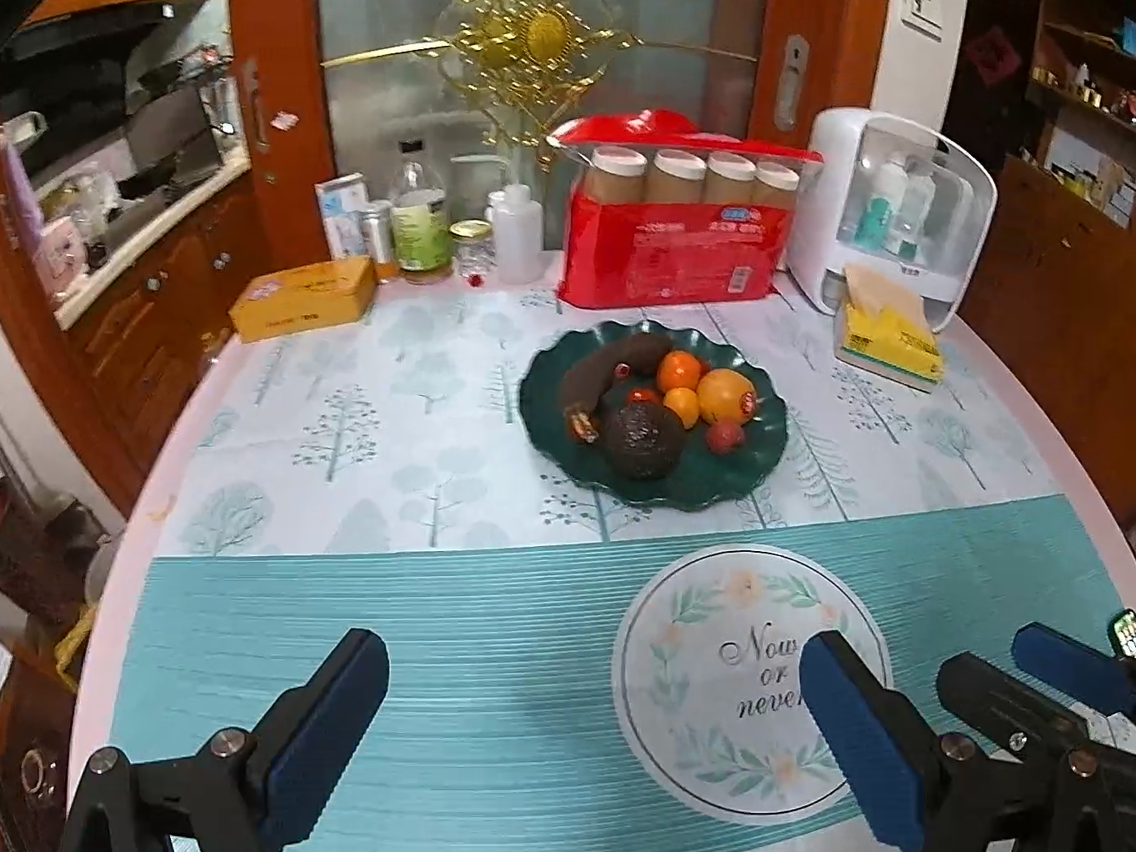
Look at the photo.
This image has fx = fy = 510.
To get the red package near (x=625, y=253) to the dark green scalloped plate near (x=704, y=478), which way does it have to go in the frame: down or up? down
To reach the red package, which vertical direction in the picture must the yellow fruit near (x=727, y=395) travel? up
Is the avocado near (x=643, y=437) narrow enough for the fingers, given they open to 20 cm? yes
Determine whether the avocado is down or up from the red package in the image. down
